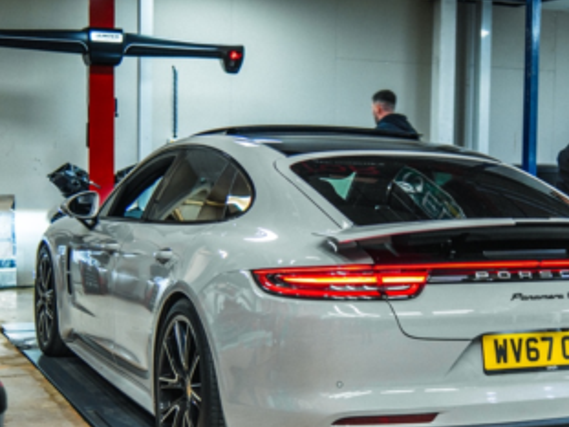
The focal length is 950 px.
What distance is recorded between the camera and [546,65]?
44.6 ft

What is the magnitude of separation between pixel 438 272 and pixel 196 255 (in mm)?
891

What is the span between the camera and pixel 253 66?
11.9 metres

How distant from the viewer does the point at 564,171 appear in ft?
16.9

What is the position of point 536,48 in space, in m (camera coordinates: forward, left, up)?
(6.44, -1.73, 1.13)

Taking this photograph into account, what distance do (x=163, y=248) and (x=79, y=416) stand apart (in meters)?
1.35

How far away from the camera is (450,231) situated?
2697 mm

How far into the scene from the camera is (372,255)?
2.70 meters

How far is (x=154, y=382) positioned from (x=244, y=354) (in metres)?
0.79

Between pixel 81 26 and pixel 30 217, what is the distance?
221 cm

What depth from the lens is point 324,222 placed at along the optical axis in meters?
2.87

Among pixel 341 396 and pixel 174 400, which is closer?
pixel 341 396

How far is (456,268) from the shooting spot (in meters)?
2.71

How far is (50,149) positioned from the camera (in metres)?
10.9

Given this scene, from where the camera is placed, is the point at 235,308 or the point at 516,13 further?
the point at 516,13

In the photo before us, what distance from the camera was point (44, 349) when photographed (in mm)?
5737

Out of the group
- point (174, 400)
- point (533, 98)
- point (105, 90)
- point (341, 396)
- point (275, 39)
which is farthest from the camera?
point (275, 39)

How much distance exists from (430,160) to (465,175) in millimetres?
150

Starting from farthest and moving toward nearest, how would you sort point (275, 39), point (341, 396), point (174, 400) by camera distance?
point (275, 39) → point (174, 400) → point (341, 396)

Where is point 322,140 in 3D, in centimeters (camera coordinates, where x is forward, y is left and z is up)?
(365, -15, 28)

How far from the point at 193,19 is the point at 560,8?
5.44 meters

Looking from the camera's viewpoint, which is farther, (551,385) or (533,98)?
(533,98)

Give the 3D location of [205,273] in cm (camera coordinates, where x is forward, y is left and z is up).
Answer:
(308, 25, -19)
